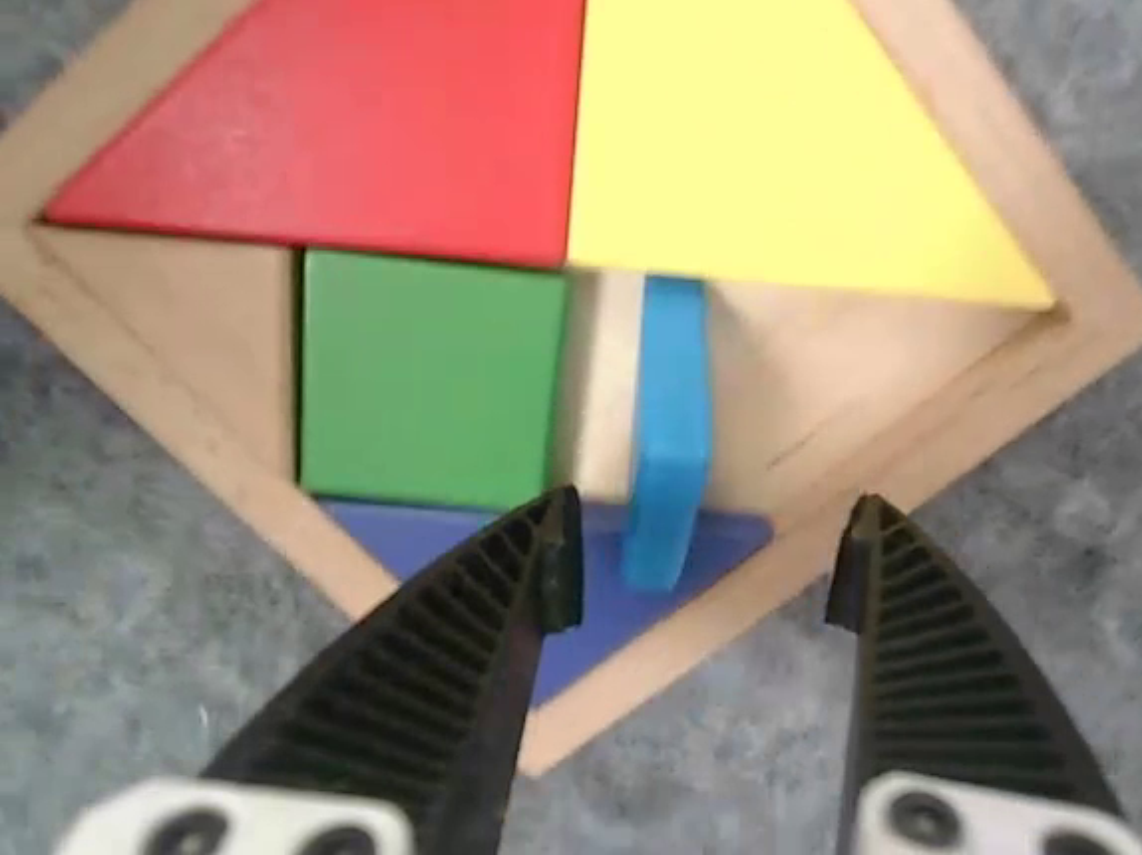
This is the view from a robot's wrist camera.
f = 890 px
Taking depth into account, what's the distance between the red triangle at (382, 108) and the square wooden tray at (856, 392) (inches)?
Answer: About 3.1 in, straight-line.
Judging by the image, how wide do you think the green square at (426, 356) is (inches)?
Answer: Maybe 1.4 in.
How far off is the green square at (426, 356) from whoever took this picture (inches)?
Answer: Depth: 4.9 in.
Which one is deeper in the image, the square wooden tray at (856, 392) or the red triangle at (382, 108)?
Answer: The square wooden tray is the more distant one.
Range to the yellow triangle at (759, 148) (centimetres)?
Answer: 11.8 cm, roughly.
